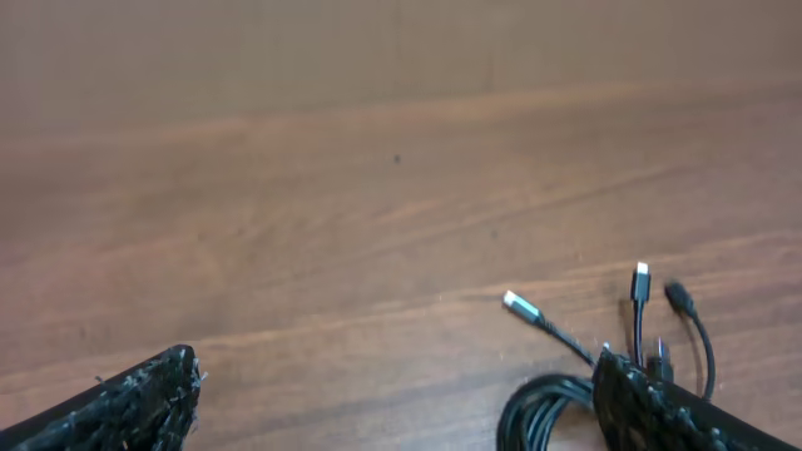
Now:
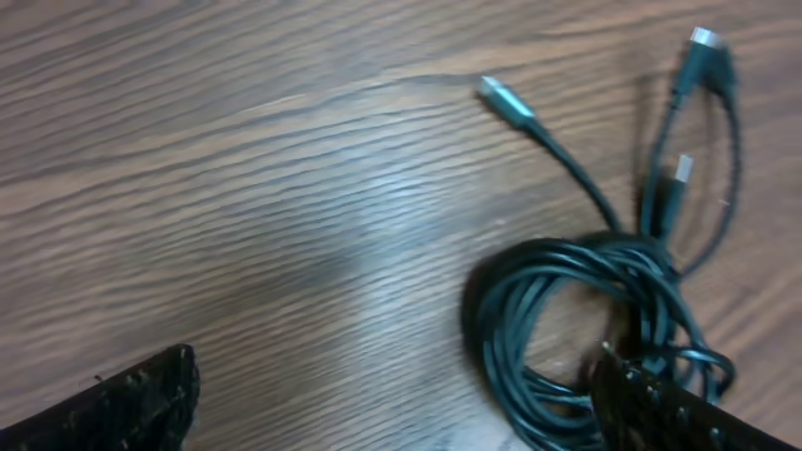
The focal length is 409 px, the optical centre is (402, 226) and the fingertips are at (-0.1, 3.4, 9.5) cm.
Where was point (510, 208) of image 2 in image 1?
[532, 372]
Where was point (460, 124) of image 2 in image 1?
[493, 321]
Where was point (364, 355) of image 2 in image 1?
out of view
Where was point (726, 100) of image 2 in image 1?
[690, 314]
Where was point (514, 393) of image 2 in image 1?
out of view
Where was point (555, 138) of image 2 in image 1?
[560, 329]
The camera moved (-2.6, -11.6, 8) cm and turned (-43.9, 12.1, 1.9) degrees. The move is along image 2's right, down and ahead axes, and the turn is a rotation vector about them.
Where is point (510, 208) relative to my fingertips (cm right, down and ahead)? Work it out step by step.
Match in image 1: (532, 372)
Lens distortion: small
Without the rotation = (532, 372) rotated by (43.9, -12.1, -1.9) degrees = (440, 38)
Disparity in y = 38 − 208 = -170 px
Pixels from centre = 38 − 226 = -188 px
Depth = (focal length × move down − pixels from centre × move ahead) / disparity = (409 × (-11.6) − (-188) × 8) / (-170) = (-4744.4 − (-1504)) / (-170) = -3240.4 / (-170) = 19.1 cm
Right of the camera = (x − centre x) × depth / focal length = (510 − 402) × 19.1 / 409 = 5.0 cm
Down from the camera = (y − centre y) × depth / focal length = (208 − 226) × 19.1 / 409 = -0.8 cm
Offset = (right, down, depth) − fingertips = (5.0, -0.8, 19.1) − (-0.1, 3.4, 9.5) = (5.1, -4.2, 9.6) cm
Between the fingers? no
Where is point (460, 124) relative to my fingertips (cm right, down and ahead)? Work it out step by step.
Match in image 1: (493, 321)
Lens distortion: small
Without the rotation = (493, 321) rotated by (43.9, -12.1, -1.9) degrees = (404, -20)
Disparity in y = -20 − 124 = -144 px
Pixels from centre = -20 − 226 = -246 px
Depth = (focal length × move down − pixels from centre × move ahead) / disparity = (409 × (-11.6) − (-246) × 8) / (-144) = (-4744.4 − (-1968)) / (-144) = -2776.4 / (-144) = 19.3 cm
Right of the camera = (x − centre x) × depth / focal length = (460 − 402) × 19.3 / 409 = 2.7 cm
Down from the camera = (y − centre y) × depth / focal length = (124 − 226) × 19.3 / 409 = -4.8 cm
Offset = (right, down, depth) − fingertips = (2.7, -4.8, 19.3) − (-0.1, 3.4, 9.5) = (2.8, -8.2, 9.8) cm
Between the fingers? no
